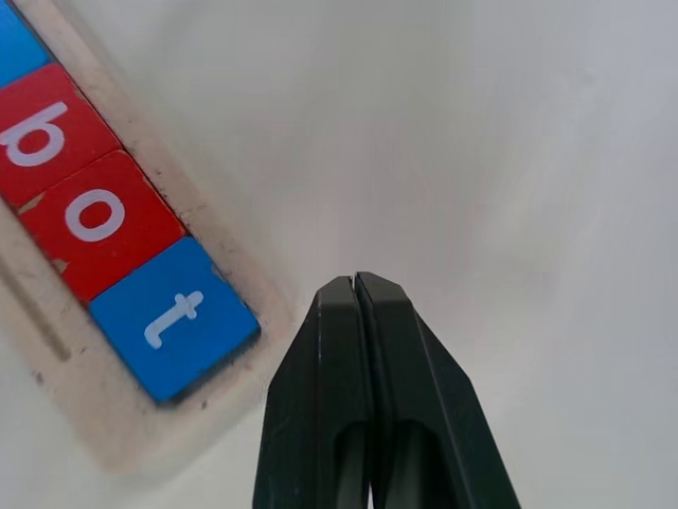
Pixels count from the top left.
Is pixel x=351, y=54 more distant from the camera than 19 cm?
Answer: no
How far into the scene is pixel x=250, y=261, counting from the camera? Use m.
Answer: Estimated at 0.117 m.
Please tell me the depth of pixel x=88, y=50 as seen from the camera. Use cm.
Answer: Maybe 12.7 cm.
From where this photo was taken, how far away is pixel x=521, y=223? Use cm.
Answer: It's about 13.3 cm away.
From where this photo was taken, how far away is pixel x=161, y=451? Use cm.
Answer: Depth: 10.1 cm.
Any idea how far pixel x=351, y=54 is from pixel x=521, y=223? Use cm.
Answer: It's about 8.1 cm.
